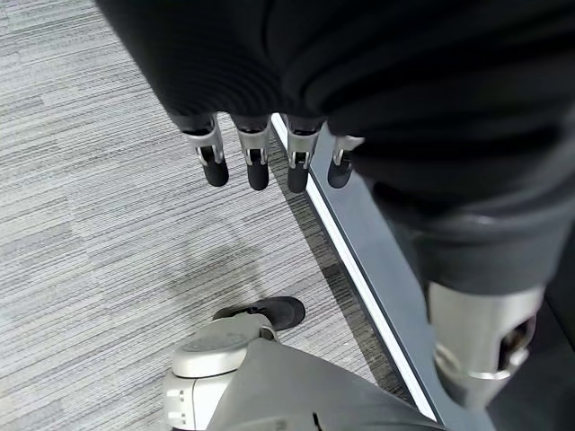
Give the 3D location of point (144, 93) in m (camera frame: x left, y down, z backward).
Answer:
(0.364, -0.337, -0.684)

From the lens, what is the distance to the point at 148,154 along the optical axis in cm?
65.0

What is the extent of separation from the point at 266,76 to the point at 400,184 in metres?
0.04

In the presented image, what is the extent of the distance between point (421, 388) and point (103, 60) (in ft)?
3.25

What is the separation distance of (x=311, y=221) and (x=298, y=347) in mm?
288

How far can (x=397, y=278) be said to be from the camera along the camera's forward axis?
0.51 meters

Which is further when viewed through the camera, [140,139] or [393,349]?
[140,139]

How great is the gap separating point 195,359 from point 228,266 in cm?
39.7

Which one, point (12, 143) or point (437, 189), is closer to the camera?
point (437, 189)

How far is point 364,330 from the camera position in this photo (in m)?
0.64

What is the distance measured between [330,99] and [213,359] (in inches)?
8.83

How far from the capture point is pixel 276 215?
26.16 inches

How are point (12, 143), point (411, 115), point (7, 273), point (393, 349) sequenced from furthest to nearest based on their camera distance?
1. point (12, 143)
2. point (7, 273)
3. point (393, 349)
4. point (411, 115)

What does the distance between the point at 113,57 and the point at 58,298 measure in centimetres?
58.0

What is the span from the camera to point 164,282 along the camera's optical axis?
59.2 cm

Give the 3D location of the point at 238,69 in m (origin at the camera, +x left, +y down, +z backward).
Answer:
(0.014, -0.041, -0.070)

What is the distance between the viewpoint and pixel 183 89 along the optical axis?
0.08m

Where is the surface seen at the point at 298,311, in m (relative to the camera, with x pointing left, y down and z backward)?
(-0.011, 0.174, -0.613)

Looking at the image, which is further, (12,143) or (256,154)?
(12,143)

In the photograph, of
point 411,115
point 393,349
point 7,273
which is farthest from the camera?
point 7,273

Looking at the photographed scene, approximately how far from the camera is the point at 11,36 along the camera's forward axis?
66.5cm

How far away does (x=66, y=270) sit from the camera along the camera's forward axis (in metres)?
0.57

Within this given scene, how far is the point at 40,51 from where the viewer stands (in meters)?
0.67
